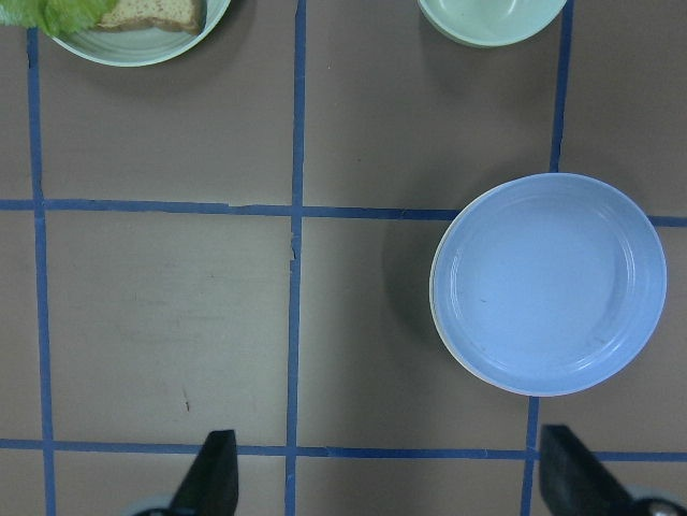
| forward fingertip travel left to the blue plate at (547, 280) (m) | 0.324 |
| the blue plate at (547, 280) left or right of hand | right |
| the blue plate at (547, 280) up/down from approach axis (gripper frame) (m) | up by 0.002 |
